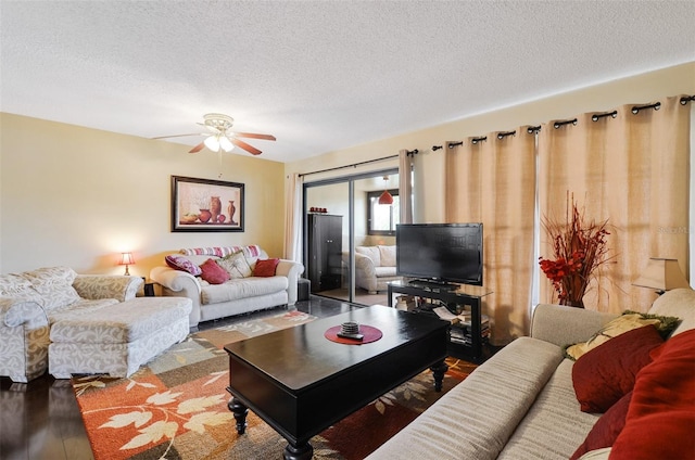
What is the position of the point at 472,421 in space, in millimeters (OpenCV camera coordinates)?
(507, 774, 1228)

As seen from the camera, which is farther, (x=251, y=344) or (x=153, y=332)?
(x=153, y=332)

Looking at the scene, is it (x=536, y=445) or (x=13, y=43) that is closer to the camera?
(x=536, y=445)

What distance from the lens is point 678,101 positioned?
2.26m

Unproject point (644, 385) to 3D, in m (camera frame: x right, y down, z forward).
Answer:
(0.75, 0.39, 0.77)

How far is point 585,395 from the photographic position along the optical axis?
1318 mm

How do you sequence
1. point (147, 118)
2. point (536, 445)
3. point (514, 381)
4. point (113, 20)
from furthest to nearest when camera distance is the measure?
point (147, 118)
point (113, 20)
point (514, 381)
point (536, 445)

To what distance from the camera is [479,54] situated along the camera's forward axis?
2.24 metres

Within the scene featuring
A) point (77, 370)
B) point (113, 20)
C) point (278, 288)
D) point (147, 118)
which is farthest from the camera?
point (278, 288)

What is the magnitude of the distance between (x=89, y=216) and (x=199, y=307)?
6.19 ft

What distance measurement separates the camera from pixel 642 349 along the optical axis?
4.18ft

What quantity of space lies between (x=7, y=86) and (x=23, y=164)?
1124 mm

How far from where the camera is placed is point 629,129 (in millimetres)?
2439

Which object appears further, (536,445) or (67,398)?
(67,398)

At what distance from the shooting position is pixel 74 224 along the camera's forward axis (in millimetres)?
3824

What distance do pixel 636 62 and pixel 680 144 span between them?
70 centimetres

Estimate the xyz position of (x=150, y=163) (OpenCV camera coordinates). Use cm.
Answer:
(-286, -97, 441)

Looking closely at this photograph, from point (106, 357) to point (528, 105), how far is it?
4443mm

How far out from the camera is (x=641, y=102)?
246 centimetres

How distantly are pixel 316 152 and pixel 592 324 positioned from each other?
14.0 ft

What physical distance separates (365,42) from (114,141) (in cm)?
384

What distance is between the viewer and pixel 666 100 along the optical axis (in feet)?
7.54

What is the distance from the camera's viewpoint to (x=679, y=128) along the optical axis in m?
2.25
